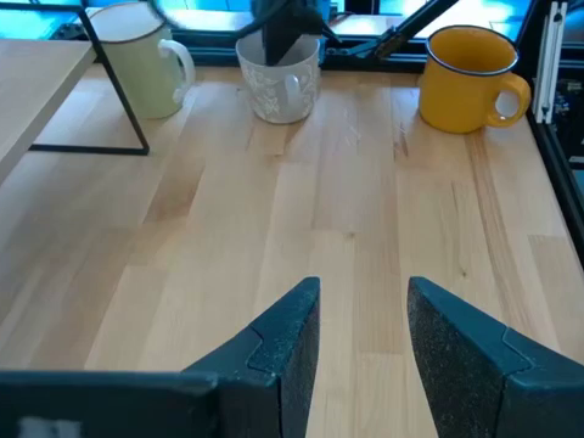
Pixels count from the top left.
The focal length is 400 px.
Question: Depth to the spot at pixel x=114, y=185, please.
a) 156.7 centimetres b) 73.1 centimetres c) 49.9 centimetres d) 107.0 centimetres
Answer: c

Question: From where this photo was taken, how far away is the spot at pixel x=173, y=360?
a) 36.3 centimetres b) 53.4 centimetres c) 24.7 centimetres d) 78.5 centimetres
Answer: a

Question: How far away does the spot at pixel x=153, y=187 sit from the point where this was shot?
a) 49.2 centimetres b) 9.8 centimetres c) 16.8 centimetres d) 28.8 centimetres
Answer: a

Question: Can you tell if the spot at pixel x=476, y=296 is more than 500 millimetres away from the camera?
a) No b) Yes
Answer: a

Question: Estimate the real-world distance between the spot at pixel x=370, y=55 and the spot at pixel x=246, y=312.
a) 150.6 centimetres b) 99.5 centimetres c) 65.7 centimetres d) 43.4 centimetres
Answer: d

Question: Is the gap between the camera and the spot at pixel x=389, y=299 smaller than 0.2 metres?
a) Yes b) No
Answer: b

